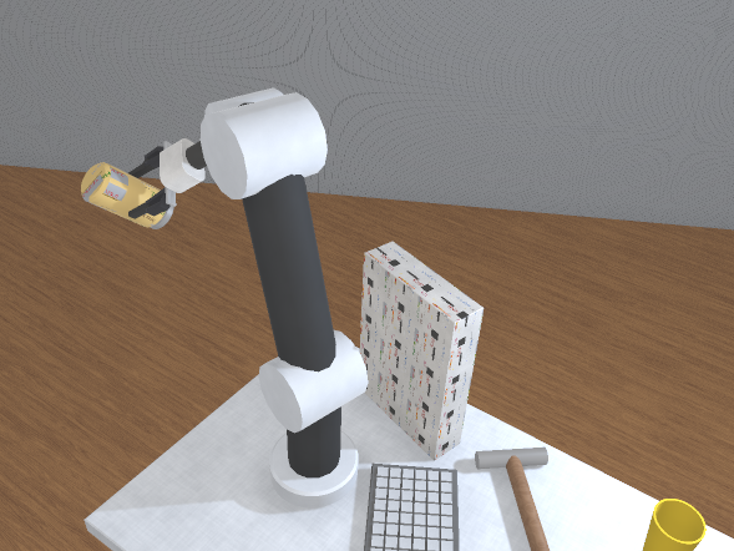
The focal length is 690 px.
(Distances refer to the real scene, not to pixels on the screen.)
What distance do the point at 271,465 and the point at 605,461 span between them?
4.897 feet

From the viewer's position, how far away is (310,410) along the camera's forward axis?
88.4 cm

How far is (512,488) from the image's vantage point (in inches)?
40.33

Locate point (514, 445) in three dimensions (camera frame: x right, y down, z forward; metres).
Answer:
(0.237, 0.274, 1.106)

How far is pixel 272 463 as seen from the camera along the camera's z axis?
40.31 inches

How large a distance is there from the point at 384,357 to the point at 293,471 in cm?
21.9

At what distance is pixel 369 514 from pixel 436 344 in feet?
0.850

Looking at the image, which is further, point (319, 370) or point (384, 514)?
point (384, 514)

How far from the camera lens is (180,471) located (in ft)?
3.445

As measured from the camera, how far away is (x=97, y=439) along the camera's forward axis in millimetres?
2191

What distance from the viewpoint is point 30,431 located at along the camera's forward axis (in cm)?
220.8

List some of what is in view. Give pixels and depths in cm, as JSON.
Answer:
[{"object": "box", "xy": [418, 347], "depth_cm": 100.0}]

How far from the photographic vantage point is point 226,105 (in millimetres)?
1064

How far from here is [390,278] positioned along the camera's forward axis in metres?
0.995

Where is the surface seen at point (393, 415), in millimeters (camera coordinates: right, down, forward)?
(43, 229, 1133)

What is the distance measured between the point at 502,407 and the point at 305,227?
1687mm

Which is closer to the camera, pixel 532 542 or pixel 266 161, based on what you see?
pixel 266 161
